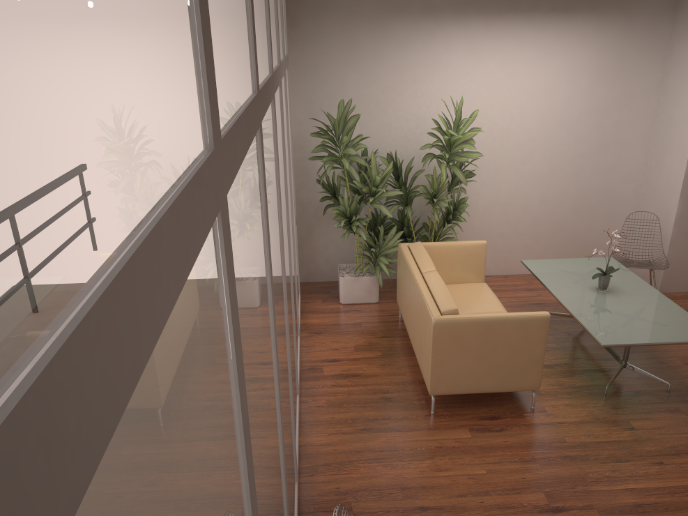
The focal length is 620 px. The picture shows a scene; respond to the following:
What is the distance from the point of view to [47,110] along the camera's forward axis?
1.27 ft

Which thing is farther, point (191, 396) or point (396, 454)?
point (396, 454)

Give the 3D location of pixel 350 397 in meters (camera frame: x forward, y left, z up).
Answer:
(4.86, -0.05, -1.12)

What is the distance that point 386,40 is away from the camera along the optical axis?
6456 mm

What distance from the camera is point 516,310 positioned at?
6.40 meters

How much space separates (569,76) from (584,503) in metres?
4.63

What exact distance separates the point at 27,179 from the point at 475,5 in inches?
264

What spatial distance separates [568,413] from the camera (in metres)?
4.60

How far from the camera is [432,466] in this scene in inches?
158

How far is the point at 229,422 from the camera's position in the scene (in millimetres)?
1064

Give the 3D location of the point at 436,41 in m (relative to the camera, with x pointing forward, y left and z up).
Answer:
(6.49, -0.93, 2.18)

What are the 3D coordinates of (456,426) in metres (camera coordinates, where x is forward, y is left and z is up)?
(4.46, -0.83, -1.24)

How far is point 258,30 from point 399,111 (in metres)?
4.57

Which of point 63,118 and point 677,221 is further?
point 677,221

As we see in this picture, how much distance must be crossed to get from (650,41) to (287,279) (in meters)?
5.12

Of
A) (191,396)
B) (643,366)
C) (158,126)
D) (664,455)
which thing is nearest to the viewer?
(158,126)

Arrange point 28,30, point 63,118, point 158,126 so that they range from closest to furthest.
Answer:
point 28,30
point 63,118
point 158,126

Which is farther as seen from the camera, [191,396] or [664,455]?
[664,455]

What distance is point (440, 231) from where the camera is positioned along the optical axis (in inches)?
260

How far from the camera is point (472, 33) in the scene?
21.3ft

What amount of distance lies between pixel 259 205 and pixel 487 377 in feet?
10.2

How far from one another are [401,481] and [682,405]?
240 centimetres

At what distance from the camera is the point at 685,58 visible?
20.9 feet
